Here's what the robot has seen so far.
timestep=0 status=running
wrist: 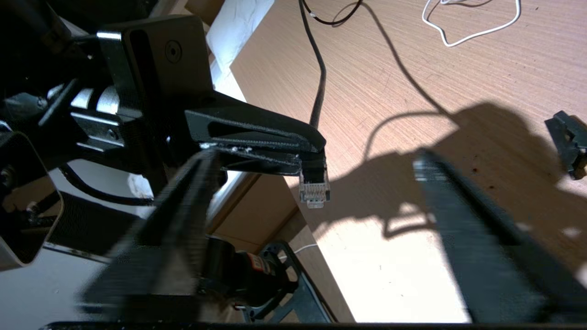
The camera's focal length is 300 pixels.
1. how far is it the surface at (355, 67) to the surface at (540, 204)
about 0.328 m
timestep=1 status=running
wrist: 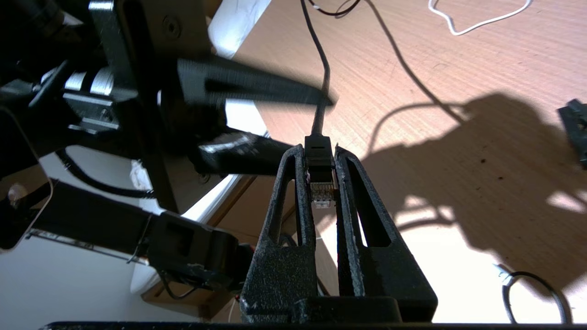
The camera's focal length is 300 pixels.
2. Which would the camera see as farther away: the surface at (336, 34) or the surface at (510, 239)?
the surface at (336, 34)
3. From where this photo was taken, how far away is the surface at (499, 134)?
about 0.283 m
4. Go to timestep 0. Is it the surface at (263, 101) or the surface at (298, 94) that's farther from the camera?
the surface at (263, 101)
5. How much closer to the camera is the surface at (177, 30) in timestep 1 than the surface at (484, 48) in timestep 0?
0.192 m
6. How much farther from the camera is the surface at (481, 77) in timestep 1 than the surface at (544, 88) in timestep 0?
0.044 m
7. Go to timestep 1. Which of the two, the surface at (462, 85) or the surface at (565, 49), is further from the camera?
the surface at (462, 85)
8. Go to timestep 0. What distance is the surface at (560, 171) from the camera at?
about 0.242 m
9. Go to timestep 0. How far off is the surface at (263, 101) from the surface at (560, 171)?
about 0.561 m
